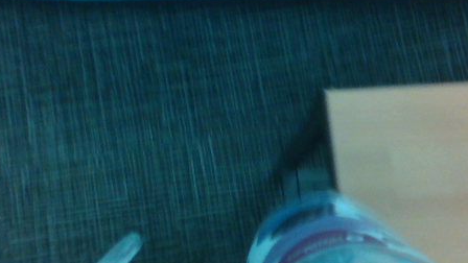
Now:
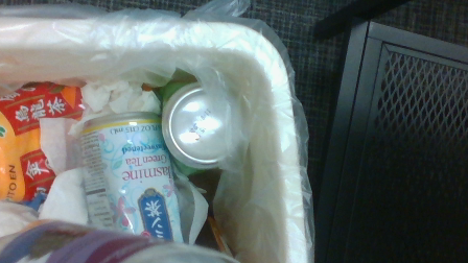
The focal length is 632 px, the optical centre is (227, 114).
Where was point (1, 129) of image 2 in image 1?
out of view
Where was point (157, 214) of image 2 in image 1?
out of view
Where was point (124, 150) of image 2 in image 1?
out of view
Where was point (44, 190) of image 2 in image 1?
out of view
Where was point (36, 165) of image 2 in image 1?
out of view
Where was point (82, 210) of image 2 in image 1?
out of view
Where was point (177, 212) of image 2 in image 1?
out of view
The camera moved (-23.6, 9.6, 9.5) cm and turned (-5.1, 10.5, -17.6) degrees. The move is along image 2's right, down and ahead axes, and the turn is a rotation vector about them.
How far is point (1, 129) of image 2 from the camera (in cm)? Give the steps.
Same point in image 1: out of view, so can't triangulate
Depth by eye ≈ 45.6 cm
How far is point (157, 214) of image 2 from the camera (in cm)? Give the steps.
Same point in image 1: out of view, so can't triangulate
Depth by eye ≈ 44.2 cm
